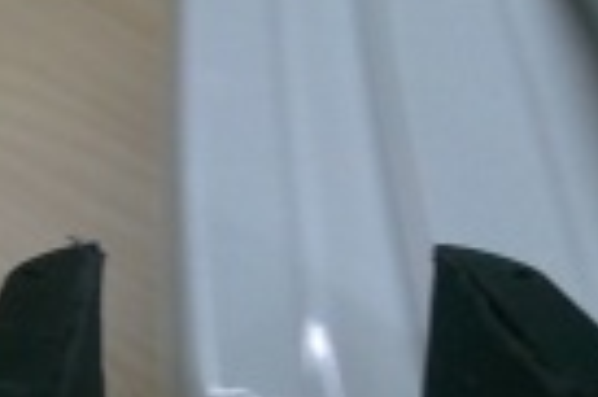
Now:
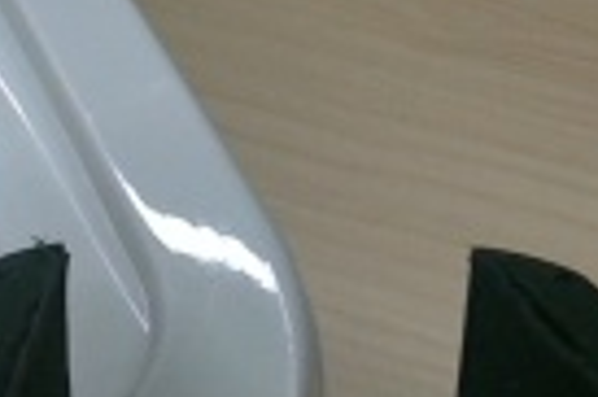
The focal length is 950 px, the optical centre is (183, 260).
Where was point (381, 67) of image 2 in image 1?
hidden
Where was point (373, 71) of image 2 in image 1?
hidden
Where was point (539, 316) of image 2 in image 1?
on the gripper
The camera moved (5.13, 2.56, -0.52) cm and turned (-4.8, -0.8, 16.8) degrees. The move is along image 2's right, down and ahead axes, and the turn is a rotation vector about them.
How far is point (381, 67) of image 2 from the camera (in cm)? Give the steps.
In image 1: hidden, so can't triangulate
Depth ≈ 30.5 cm
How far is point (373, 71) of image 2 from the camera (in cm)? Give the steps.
In image 1: hidden, so can't triangulate
Depth ≈ 30.4 cm
